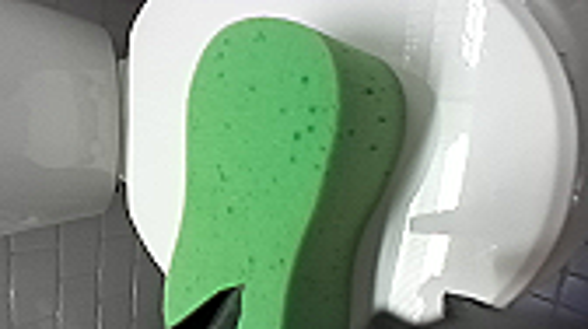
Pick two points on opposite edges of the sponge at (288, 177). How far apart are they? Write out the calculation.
Actual span ~ 11.5 cm
Edges: (188, 165), (379, 189)
Span in pixels = sqrt((379 - 188)**2 + (189 - 165)**2) = 193 px
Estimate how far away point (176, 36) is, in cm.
32.3
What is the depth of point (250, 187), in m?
0.158
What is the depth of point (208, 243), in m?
0.185
